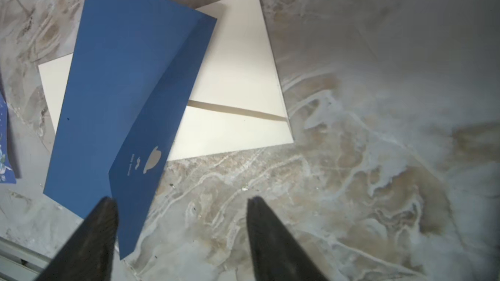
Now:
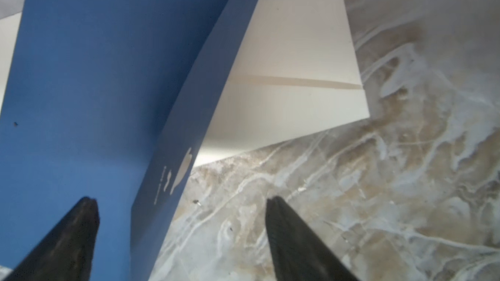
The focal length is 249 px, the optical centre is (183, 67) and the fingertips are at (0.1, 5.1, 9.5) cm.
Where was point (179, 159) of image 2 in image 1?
[147, 151]
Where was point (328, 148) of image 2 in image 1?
[264, 161]
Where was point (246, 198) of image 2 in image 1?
[205, 189]
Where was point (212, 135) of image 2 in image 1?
[182, 141]
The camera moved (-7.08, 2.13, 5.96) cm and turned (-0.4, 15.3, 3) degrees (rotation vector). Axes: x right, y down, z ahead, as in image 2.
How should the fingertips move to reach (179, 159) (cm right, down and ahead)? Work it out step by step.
In image 1: (147, 151)
Lens distortion: small
Without the rotation = (147, 151) rotated by (0.4, -15.3, -3) degrees = (80, 159)
Parallax in x = 80 − 179 = -99 px
Pixels from centre = 80 − 183 = -103 px
Depth = (focal length × move right − pixels from centre × move ahead) ÷ parallax = (249 × (-7.08) − (-103) × 5.96) ÷ (-99) = (-1762.92 − (-613.88)) ÷ (-99) = -1149.04 ÷ (-99) = 11.6 cm
Right of the camera ≈ -0.2 cm
Down from the camera ≈ 4.0 cm
Offset = (right, down, depth) − fingertips = (-0.2, 4.0, 11.6) − (0.1, 5.1, 9.5) = (-0.3, -1.1, 2.1) cm
Between the fingers? no
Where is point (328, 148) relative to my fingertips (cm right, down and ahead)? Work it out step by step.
In image 1: (264, 161)
Lens distortion: small
Without the rotation = (264, 161) rotated by (0.4, -15.3, -3) degrees = (199, 152)
Parallax in x = 199 − 328 = -129 px
Pixels from centre = 199 − 183 = 16 px
Depth = (focal length × move right − pixels from centre × move ahead) ÷ parallax = (249 × (-7.08) − 16 × 5.96) ÷ (-129) = (-1762.92 − 95.36) ÷ (-129) = -1858.28 ÷ (-129) = 14.4 cm
Right of the camera ≈ 8.4 cm
Down from the camera ≈ 4.3 cm
Offset = (right, down, depth) − fingertips = (8.4, 4.3, 14.4) − (0.1, 5.1, 9.5) = (8.3, -0.8, 4.9) cm
Between the fingers? no
